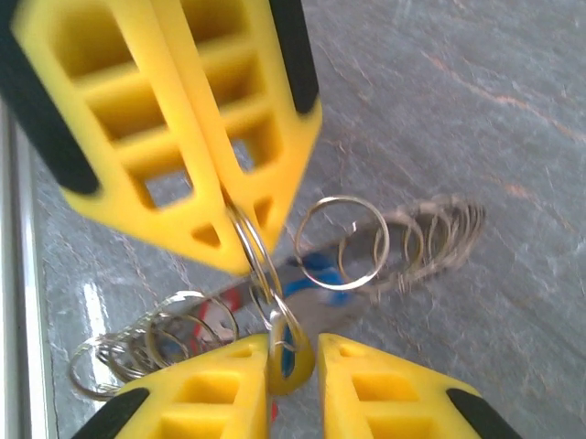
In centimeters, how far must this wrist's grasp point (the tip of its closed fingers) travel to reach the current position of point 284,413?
13.7

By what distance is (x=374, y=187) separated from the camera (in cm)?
29.0

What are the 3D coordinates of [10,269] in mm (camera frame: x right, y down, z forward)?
(-196, 36, 243)

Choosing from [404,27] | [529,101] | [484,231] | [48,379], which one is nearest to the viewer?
[48,379]

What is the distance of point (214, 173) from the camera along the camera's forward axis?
0.07m

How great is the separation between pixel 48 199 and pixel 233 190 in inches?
10.39

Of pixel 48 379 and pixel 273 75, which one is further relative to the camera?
pixel 48 379

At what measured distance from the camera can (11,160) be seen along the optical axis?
0.29m

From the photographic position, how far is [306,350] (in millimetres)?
91

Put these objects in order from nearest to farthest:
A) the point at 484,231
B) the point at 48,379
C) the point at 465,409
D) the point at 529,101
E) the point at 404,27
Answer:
the point at 465,409, the point at 48,379, the point at 484,231, the point at 529,101, the point at 404,27

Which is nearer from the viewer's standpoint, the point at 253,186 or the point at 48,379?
the point at 253,186

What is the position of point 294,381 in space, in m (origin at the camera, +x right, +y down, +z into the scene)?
(-0.001, 0.043, 0.092)

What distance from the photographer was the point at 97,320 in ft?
0.74

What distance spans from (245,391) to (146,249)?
0.21m

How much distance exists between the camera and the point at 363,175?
29.5 cm

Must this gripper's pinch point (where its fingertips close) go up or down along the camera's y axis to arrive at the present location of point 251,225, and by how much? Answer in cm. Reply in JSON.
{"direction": "up", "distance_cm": 3.3}

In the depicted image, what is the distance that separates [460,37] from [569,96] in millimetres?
129

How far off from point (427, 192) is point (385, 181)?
1.34 inches

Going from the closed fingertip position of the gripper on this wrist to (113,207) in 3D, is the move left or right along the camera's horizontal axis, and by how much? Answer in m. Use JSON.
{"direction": "left", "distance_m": 0.033}

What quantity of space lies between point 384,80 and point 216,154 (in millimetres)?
330

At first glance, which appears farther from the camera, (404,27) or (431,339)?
(404,27)

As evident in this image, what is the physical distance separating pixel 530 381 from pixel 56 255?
0.32m

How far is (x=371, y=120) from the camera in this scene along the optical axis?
328mm

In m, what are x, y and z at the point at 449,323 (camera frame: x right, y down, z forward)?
(0.101, 0.071, 0.236)

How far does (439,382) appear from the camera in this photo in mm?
67

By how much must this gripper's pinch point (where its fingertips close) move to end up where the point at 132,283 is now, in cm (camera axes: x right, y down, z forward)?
(-11.1, 1.0, 14.6)

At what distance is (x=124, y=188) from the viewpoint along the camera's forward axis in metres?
0.06
